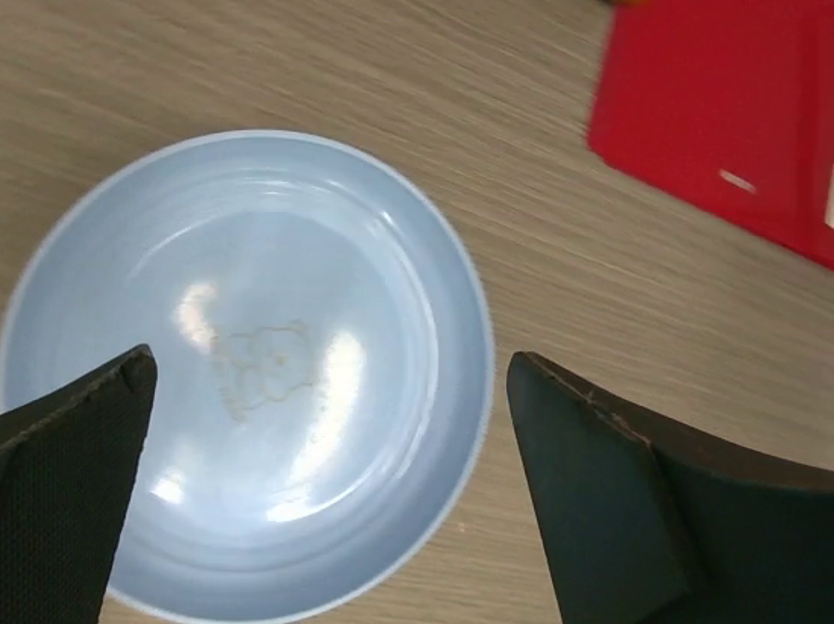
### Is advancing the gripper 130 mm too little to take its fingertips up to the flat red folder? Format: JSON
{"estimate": true}

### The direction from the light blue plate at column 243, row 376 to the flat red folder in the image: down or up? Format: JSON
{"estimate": "up"}

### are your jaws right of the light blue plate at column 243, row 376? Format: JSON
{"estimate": true}

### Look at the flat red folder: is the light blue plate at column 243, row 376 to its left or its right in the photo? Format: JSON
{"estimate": "left"}

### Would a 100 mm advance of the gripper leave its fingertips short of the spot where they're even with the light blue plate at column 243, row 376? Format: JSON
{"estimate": false}

